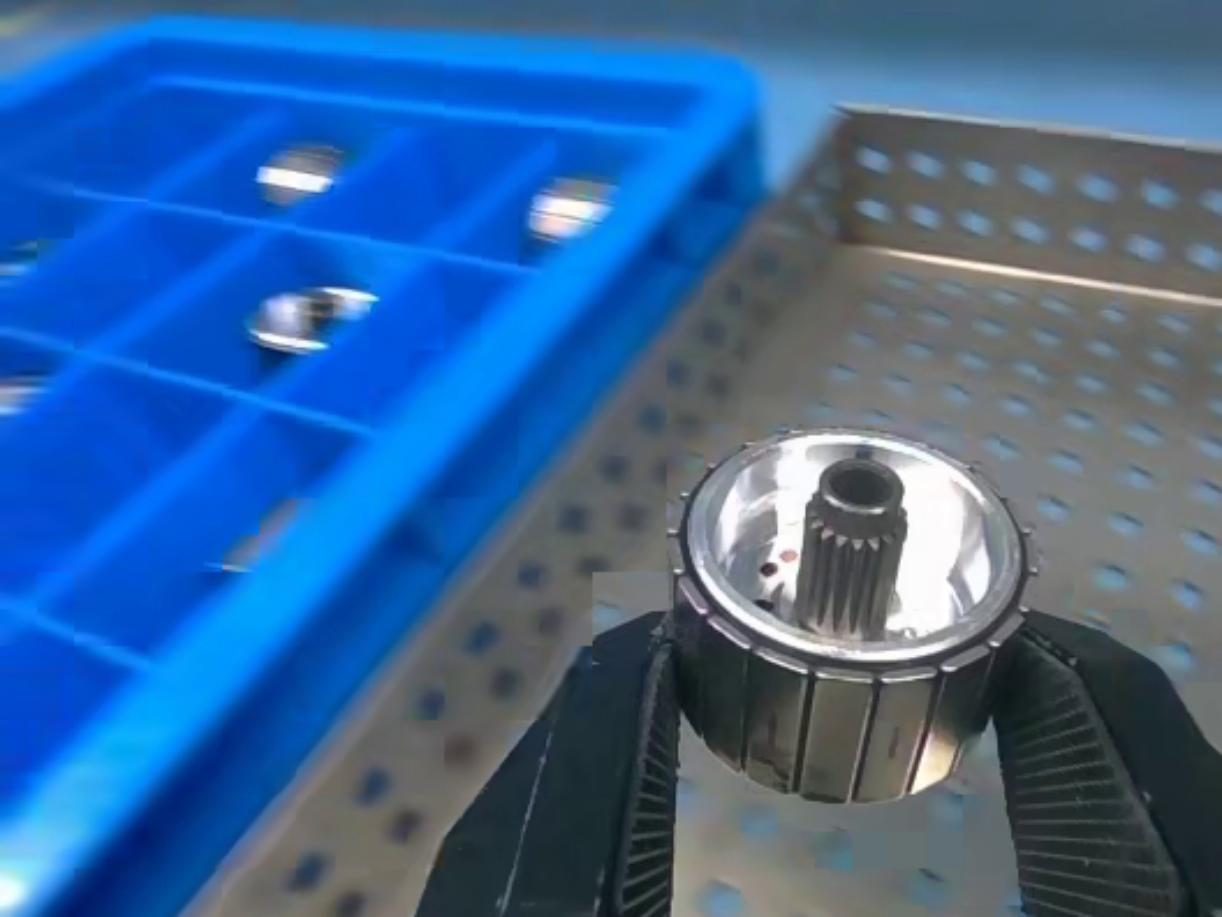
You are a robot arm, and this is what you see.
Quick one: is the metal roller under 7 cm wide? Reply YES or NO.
YES
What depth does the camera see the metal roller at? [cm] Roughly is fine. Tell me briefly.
That's 9 cm.
